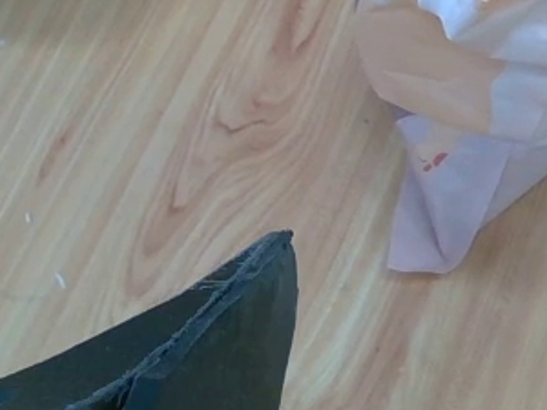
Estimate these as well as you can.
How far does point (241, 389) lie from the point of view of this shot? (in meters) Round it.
0.12
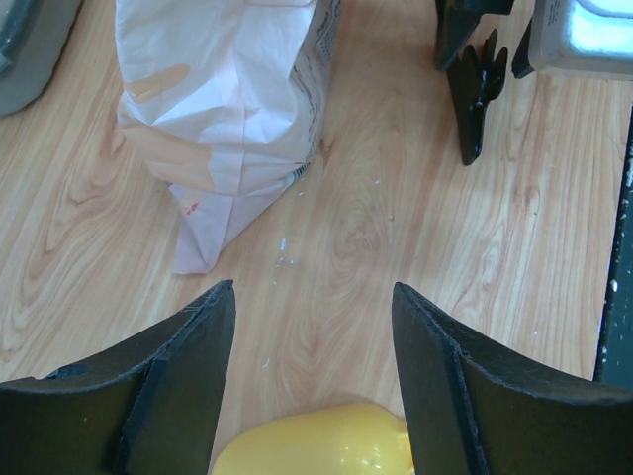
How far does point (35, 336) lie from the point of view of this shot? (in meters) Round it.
0.29
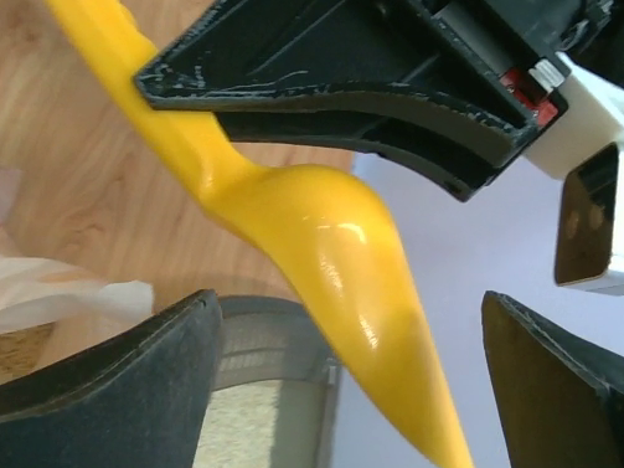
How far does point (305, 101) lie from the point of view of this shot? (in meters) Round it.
0.17
